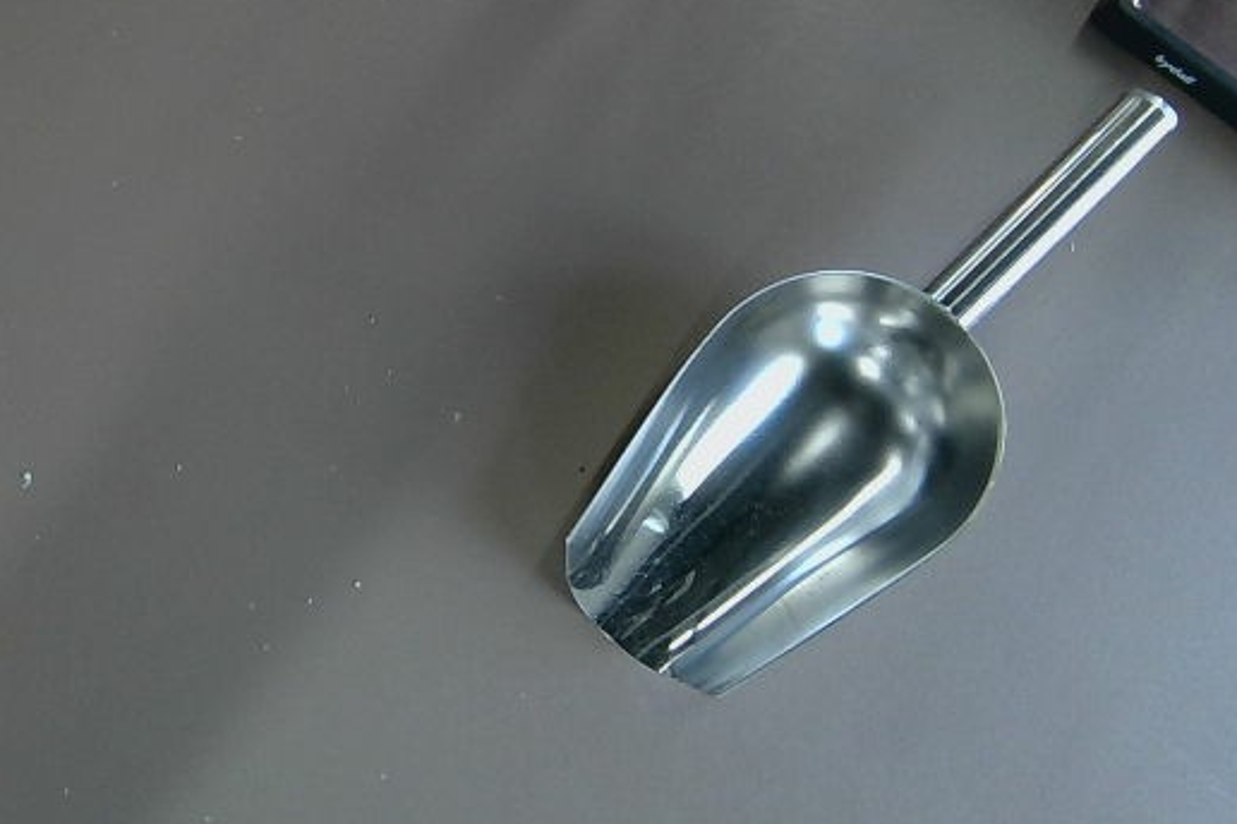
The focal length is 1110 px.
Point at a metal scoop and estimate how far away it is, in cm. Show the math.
Location: (823, 444)
Edge pixels: (620, 643), (1163, 101)
Size in pixels = √((1163 − 620)² + (643 − 101)²) = 767 px
Physical size ≈ 23.8 cm
Depth = focal length × physical size / size in pixels = 1110 × 23.8 / 767 = 34.4 cm
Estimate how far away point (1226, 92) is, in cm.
38.7
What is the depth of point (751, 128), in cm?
39.0
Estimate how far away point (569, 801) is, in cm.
36.0
